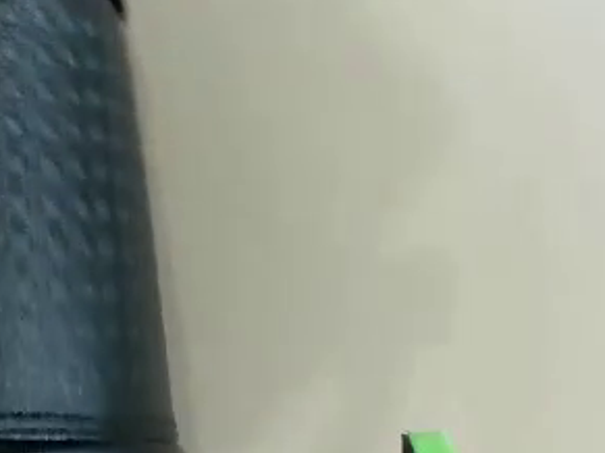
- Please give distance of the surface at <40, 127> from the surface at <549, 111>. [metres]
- 0.139 m
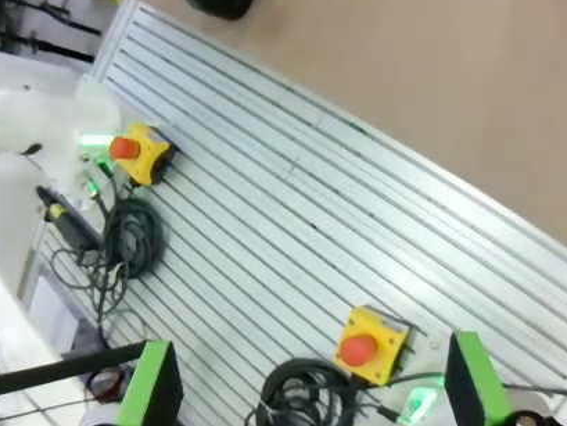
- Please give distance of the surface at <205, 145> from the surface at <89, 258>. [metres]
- 0.342 m
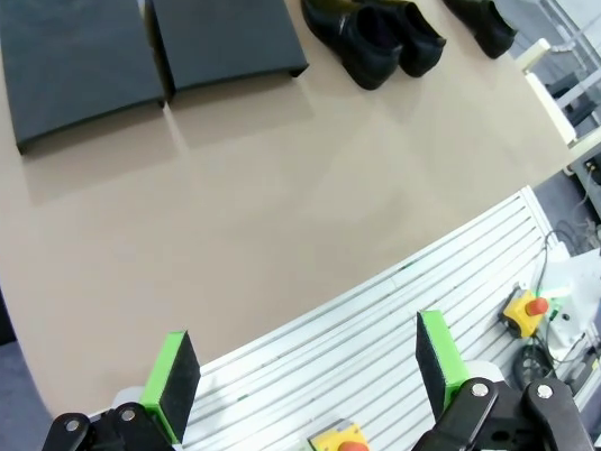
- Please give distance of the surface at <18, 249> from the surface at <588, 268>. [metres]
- 1.036 m
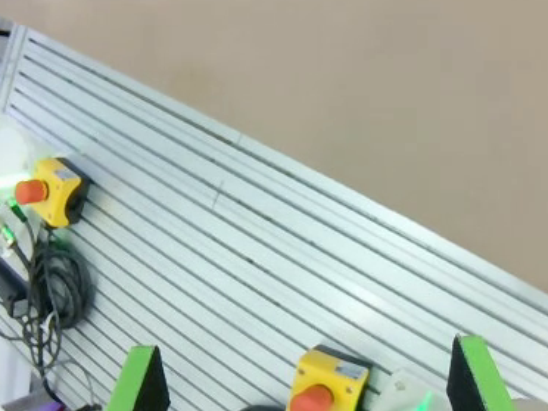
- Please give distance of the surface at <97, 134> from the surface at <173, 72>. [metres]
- 0.297 m
